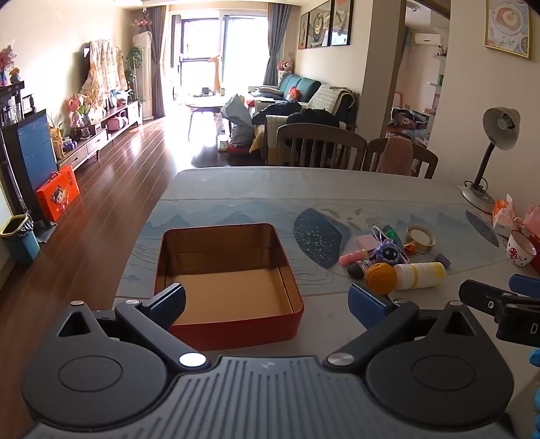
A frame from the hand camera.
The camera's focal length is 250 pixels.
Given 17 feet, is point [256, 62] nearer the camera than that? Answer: Yes.
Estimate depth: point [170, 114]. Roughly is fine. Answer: 14 feet.
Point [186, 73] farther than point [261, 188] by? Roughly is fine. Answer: 11 feet.
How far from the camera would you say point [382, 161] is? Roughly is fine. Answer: 4 feet.
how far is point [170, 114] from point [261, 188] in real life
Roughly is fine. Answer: 15 feet.
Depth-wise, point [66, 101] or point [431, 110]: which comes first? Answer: Point [66, 101].
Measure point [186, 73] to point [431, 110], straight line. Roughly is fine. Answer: 14 feet.
